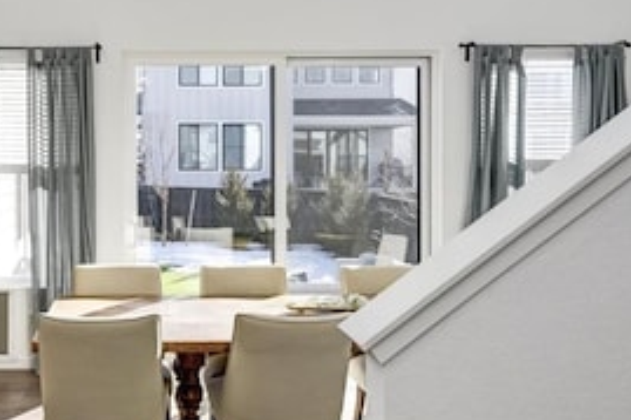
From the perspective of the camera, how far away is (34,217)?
5.38 m

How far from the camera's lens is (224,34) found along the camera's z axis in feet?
18.3

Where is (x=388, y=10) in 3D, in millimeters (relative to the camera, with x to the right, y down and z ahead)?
(451, -1289, 5701)

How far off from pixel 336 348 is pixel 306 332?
0.46ft

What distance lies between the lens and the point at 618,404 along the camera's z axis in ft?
5.94

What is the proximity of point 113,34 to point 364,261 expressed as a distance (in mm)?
2245

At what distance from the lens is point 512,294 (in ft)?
5.75

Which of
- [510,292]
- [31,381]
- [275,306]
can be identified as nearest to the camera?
[510,292]

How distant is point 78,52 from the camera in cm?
536

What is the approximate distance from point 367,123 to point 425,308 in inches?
167

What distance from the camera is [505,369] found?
177cm

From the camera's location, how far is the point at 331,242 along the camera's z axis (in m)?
5.87

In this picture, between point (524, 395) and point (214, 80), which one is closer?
point (524, 395)

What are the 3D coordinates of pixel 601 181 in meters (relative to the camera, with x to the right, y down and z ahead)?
(0.55, -0.05, 1.75)

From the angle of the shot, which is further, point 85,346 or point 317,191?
point 317,191

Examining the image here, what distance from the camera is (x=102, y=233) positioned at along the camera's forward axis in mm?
5505

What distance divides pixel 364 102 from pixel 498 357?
4240 millimetres

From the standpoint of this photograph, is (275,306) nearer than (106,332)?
No

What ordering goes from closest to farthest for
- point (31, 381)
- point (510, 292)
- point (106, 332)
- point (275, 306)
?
point (510, 292) → point (106, 332) → point (275, 306) → point (31, 381)

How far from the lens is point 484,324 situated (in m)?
1.75

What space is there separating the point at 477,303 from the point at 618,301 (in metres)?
0.28

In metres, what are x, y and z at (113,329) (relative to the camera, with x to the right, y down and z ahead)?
(-0.73, 0.43, 3.00)

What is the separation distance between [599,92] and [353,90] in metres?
1.57
